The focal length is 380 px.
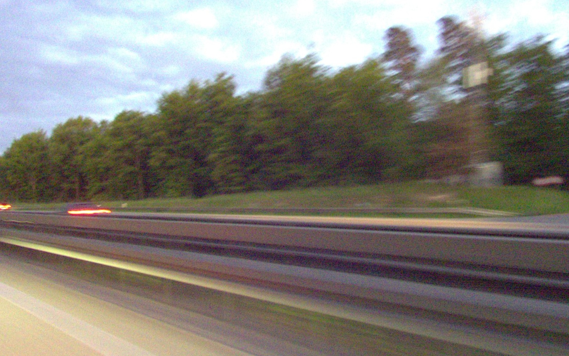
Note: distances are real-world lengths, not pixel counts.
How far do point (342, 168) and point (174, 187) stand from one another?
102ft

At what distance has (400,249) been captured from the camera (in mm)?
3091

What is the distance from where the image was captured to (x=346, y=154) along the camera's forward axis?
4194 cm

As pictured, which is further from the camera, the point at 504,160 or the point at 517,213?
the point at 504,160

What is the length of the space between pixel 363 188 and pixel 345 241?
111ft

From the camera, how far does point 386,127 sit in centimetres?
4402

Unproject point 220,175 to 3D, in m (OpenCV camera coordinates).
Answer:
(-9.31, -0.29, 54.77)

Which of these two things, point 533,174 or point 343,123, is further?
point 533,174

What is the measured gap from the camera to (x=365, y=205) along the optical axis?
1305 inches

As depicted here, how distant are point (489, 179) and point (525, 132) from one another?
88.3ft

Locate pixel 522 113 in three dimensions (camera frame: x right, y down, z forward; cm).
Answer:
(3701, -973, 6078)

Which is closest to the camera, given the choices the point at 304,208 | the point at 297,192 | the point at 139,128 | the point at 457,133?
the point at 457,133

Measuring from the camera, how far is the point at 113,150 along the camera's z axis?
68.4 metres

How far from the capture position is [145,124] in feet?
211

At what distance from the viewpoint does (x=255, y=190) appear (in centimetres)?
5196

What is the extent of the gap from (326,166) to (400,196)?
485 inches

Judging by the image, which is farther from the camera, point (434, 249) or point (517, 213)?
point (517, 213)

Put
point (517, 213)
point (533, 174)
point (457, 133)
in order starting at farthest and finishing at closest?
point (533, 174) > point (457, 133) > point (517, 213)

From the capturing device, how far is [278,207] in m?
40.1

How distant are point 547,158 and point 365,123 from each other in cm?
2891

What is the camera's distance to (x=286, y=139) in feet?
151

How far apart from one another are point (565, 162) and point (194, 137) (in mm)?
51117

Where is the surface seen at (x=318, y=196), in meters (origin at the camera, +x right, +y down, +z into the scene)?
(3.36, 1.82, 38.41)
